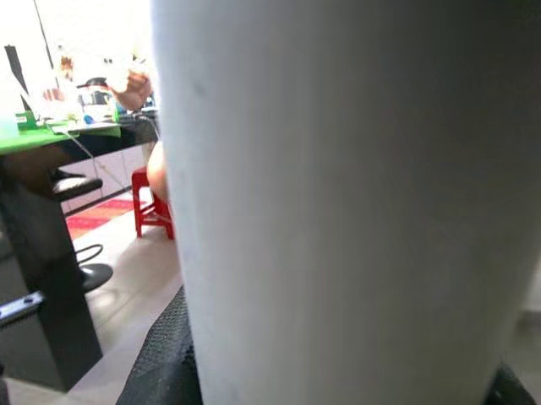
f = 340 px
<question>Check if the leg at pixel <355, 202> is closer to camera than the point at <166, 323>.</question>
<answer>Yes</answer>
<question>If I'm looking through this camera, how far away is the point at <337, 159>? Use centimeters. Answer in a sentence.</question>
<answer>Along the camera's viewing axis, the point at <337, 159> is 5 centimeters out.</answer>
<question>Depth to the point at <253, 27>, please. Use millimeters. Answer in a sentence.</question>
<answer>Along the camera's viewing axis, the point at <253, 27> is 43 millimeters out.</answer>
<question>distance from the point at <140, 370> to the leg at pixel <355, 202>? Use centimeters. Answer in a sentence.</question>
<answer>In the real scene, the point at <140, 370> and the leg at pixel <355, 202> are separated by 5 centimeters, point to point.</answer>
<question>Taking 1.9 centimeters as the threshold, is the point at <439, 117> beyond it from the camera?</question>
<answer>Yes</answer>
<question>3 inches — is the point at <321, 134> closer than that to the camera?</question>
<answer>Yes</answer>
